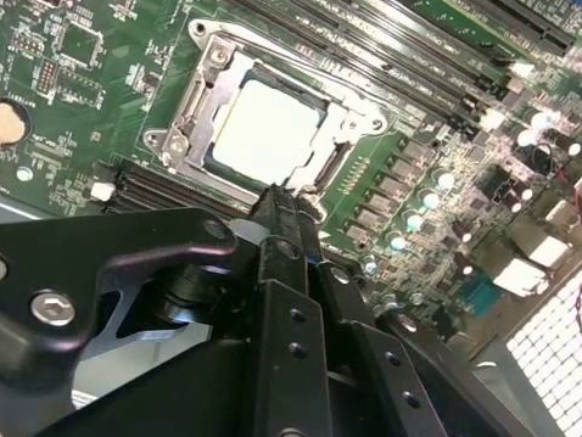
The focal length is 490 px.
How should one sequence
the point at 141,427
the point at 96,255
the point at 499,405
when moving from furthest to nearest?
the point at 499,405
the point at 96,255
the point at 141,427

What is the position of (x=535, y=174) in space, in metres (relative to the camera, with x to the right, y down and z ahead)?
(0.124, -0.022, 0.259)

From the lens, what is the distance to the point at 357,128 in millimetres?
236

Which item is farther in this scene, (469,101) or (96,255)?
(469,101)

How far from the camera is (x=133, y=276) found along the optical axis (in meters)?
0.089

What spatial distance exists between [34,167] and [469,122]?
212mm

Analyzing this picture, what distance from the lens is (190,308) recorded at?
105 millimetres

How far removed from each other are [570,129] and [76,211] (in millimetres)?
254

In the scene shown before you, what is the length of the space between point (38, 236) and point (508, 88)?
8.50 inches

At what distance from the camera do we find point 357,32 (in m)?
0.218

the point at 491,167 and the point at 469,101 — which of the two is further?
the point at 491,167

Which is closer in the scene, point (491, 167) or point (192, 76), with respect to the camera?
point (192, 76)

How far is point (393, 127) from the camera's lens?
0.794 ft

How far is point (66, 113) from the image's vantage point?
0.224 m

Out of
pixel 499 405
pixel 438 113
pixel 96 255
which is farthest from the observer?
pixel 438 113

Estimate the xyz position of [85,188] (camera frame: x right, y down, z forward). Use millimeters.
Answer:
(-106, -16, 242)

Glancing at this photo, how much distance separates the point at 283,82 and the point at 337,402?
16.8 centimetres

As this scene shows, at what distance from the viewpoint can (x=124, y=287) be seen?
8.8 centimetres

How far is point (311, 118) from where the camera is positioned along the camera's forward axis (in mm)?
228

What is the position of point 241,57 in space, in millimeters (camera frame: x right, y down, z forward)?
(-22, -70, 215)

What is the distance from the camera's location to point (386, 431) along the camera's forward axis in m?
0.076

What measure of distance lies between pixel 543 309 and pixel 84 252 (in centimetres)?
24.3

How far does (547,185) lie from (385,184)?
0.285ft
